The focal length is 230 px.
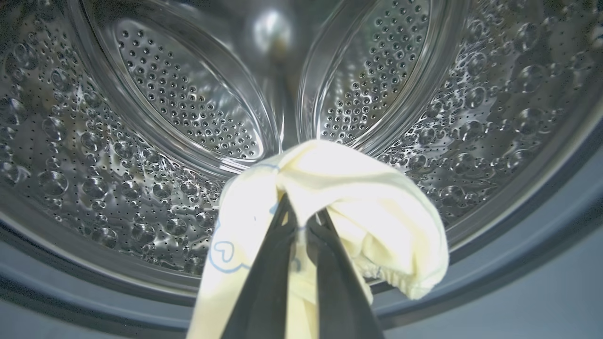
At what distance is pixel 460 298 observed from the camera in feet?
0.47

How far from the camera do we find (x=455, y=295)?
0.474 ft
